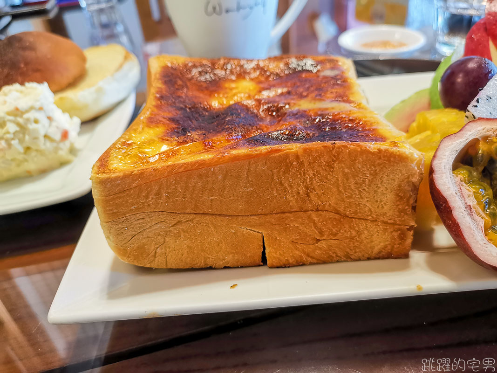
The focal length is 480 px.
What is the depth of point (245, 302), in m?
0.171
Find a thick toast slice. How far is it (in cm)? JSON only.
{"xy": [255, 168], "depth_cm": 17.8}
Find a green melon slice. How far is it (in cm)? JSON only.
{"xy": [408, 110], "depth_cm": 24.5}
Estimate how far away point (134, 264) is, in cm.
19.2
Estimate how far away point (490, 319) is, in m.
0.181
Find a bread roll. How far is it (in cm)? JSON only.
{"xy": [101, 82], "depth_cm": 28.5}
